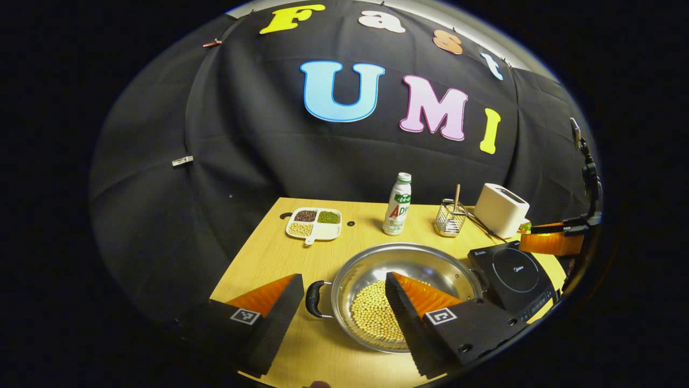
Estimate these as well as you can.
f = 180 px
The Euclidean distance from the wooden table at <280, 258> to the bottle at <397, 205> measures 34.9cm.
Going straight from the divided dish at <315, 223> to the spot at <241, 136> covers 48.0cm.
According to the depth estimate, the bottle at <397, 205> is 46.2cm from the camera.
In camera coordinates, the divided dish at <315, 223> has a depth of 50.7cm.
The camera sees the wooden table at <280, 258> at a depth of 38.1cm.
